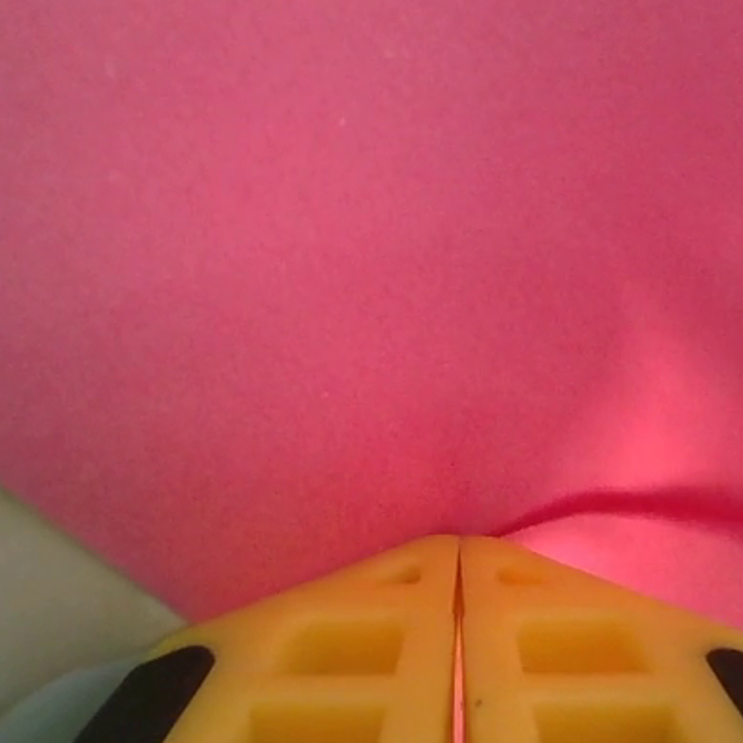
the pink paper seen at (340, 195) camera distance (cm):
7.7
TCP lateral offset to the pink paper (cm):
left by 1.2
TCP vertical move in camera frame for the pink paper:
up
